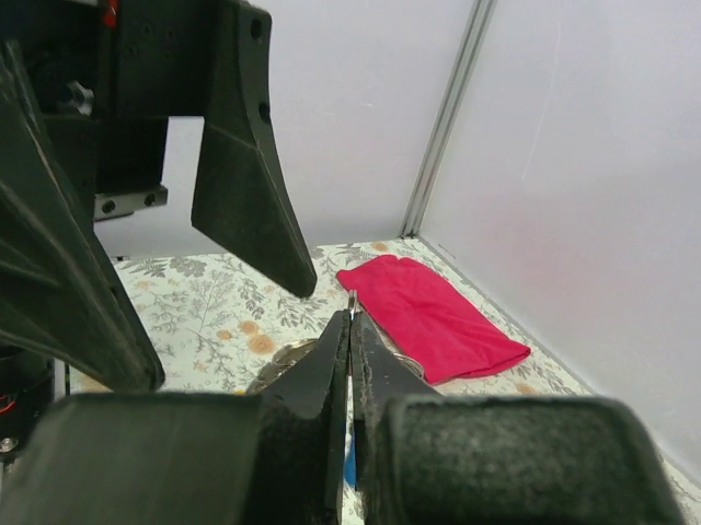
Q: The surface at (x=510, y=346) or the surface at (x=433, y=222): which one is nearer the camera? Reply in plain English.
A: From the camera's viewpoint, the closer of the surface at (x=510, y=346) and the surface at (x=433, y=222) is the surface at (x=510, y=346).
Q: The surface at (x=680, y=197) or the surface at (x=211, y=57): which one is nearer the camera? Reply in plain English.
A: From the camera's viewpoint, the closer of the surface at (x=680, y=197) and the surface at (x=211, y=57) is the surface at (x=211, y=57).
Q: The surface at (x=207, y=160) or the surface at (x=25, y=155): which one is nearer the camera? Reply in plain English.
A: From the camera's viewpoint, the closer of the surface at (x=207, y=160) and the surface at (x=25, y=155) is the surface at (x=25, y=155).
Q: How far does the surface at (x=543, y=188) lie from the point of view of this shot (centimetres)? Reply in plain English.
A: The surface at (x=543, y=188) appears at a camera distance of 76.4cm.
